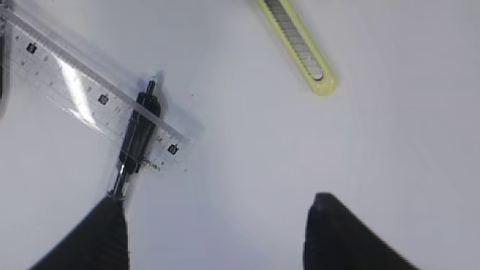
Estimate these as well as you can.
Prompt: Which border of the image, right or left, is farther from the ruler at (63, 81)?
Response: Right.

Prompt: Seen by the camera, which item is not farther left, the ruler at (63, 81) or the yellow knife at (270, 5)?
Response: The yellow knife.

